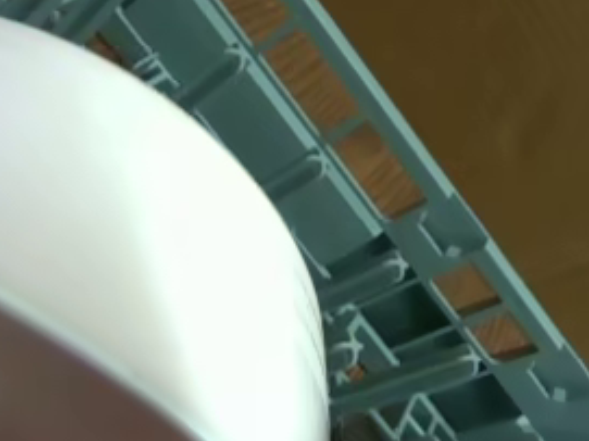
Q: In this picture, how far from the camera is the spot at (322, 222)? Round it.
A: 35 cm.
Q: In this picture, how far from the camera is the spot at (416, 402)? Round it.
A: 38 cm.
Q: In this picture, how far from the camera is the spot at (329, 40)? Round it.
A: 31 cm.
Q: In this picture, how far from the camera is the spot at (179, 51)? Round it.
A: 34 cm.
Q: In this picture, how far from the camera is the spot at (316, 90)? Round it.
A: 33 cm.
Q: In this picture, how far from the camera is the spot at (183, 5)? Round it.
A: 33 cm.
